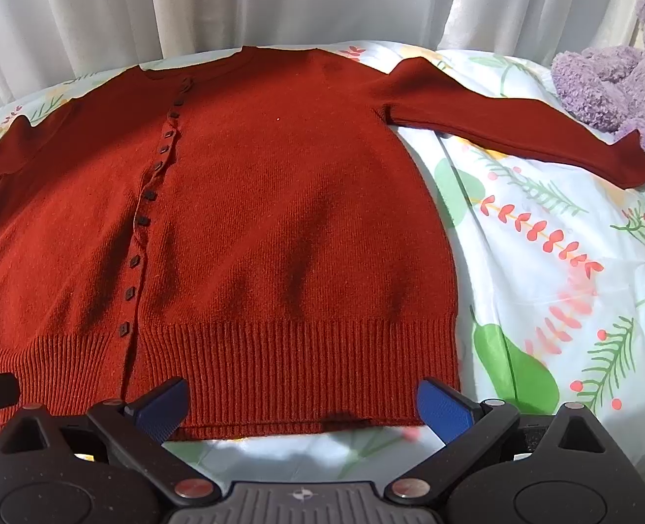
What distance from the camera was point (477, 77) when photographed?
0.444 meters

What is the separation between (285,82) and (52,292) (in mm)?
349

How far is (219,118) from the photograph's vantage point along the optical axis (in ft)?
1.208

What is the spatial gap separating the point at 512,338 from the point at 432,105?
0.921 feet

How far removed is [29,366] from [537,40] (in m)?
0.877

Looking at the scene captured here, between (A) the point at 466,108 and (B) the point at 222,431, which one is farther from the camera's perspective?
(A) the point at 466,108

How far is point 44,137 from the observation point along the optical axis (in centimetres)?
36.6

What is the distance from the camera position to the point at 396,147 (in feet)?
1.053

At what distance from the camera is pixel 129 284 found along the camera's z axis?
0.791 ft

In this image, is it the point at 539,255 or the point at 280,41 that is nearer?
the point at 539,255

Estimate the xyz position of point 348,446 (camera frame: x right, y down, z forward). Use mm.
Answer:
(17, 107, 195)

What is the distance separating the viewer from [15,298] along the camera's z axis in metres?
0.232

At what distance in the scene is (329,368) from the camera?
21.6cm

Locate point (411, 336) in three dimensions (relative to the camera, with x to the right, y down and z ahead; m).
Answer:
(0.057, 0.047, 0.227)

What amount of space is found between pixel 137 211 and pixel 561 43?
2.579ft

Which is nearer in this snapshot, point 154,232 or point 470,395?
point 470,395

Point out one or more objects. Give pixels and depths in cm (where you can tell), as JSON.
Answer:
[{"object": "white curtain", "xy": [150, 5], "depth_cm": 44.2}, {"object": "sleeve", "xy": [519, 124], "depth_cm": 37.2}, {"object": "ribbed hem", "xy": [298, 369], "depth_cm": 21.5}, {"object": "purple teddy bear", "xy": [628, 75]}]

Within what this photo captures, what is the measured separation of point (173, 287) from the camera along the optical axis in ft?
0.793
